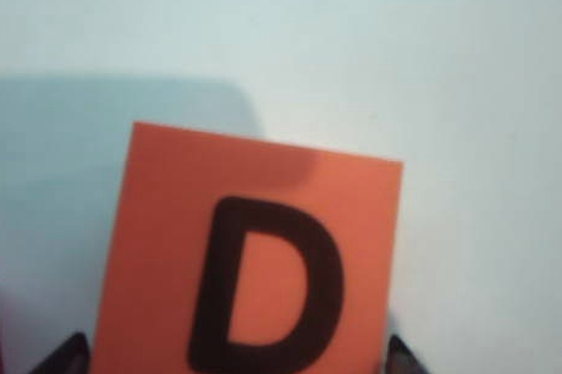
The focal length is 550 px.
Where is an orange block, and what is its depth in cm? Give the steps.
Position in the image: (246, 300)
Endpoints: (108, 267), (386, 309)
Size in the image = sqrt((386 - 108)^2 + (309 - 267)^2) = 281 px
Real size: about 4.9 cm
Depth = focal length * real size / size in the image = 550 * 4.9 / 281 = 9.6 cm
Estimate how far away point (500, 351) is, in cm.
14.9
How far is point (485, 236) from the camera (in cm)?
15.3
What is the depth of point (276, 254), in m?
0.10
